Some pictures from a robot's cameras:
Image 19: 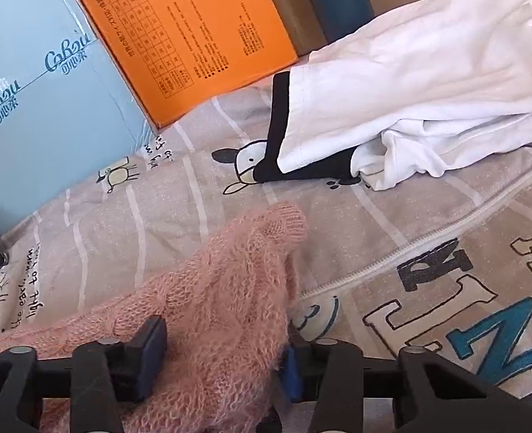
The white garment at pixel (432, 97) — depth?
225 millimetres

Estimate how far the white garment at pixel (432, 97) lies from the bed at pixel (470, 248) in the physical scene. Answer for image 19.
109 millimetres

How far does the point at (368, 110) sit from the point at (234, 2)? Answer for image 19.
280 millimetres

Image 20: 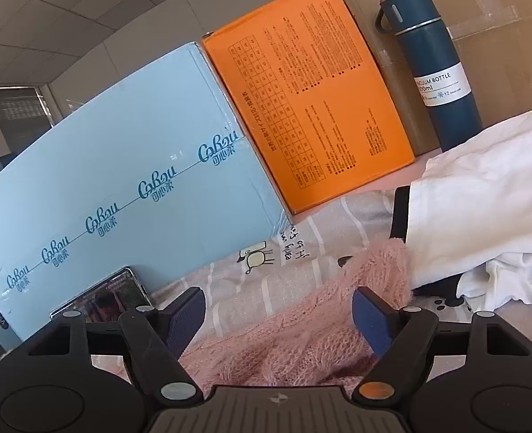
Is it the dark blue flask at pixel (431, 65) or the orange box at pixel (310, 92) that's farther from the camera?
the orange box

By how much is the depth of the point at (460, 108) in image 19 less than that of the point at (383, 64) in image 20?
211 millimetres

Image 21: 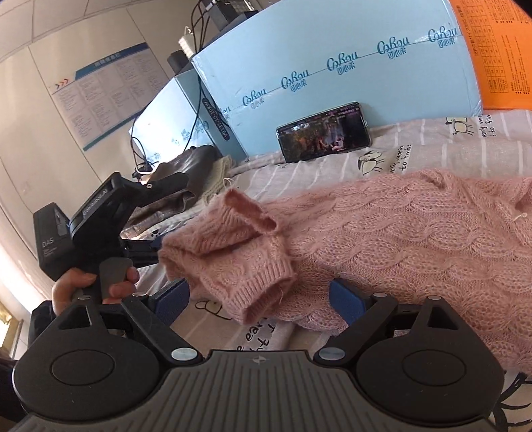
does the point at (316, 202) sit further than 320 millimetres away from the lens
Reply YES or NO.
NO

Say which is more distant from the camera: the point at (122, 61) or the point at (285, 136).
the point at (122, 61)

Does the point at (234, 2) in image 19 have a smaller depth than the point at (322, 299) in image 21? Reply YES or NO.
NO

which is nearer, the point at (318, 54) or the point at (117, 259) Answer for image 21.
the point at (117, 259)

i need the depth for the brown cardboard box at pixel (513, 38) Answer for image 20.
346 millimetres

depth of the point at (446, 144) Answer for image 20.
381 millimetres

